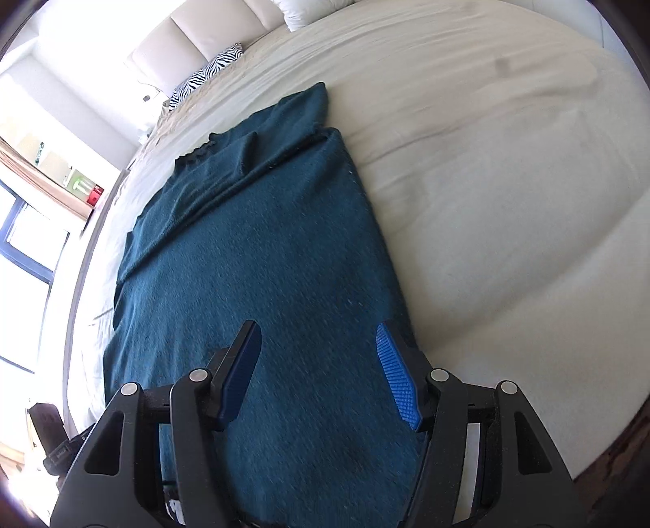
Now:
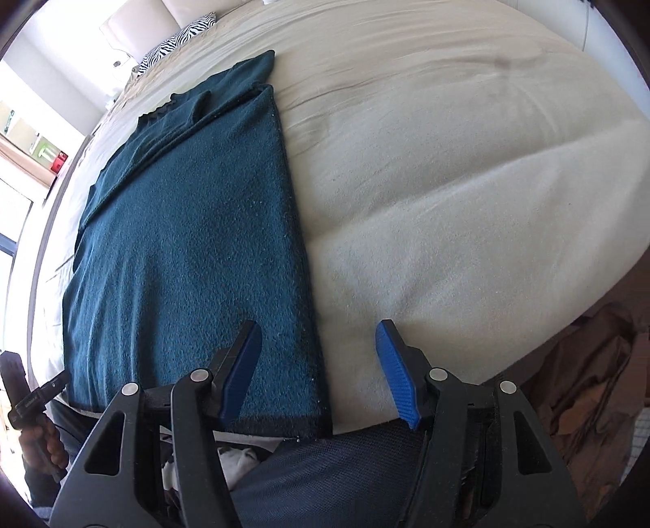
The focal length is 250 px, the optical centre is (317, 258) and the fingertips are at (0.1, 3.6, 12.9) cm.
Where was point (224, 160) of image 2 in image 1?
[295, 232]
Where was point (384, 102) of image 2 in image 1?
[484, 159]
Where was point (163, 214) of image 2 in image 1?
[222, 295]
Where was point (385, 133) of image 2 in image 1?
[500, 207]
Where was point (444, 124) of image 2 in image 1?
[553, 191]
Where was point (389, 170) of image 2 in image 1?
[512, 263]
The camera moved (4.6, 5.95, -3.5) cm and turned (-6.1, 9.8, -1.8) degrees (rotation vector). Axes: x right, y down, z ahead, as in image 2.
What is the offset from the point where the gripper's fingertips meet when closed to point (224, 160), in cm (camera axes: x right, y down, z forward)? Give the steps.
Match in image 1: (295, 232)
Lens distortion: too large to triangulate
Depth by eye ~ 23.9 cm
Right of the camera ~ -10.0 cm
Down from the camera ~ -10.5 cm
From the fingertips = (right, down, depth) - fingertips = (-10.0, -10.5, 23.9) - (0.1, 3.6, 12.9) = (-10.1, -14.1, 11.0) cm
Between the fingers? no
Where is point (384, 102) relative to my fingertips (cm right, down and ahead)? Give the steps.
Match in image 1: (484, 159)
Lens distortion: too large to triangulate
Depth by eye ~ 20.7 cm
Right of the camera ~ 6.6 cm
Down from the camera ~ -15.6 cm
From the fingertips = (right, down, depth) - fingertips = (6.6, -15.6, 20.7) - (0.1, 3.6, 12.9) = (6.5, -19.2, 7.8) cm
Between the fingers? no
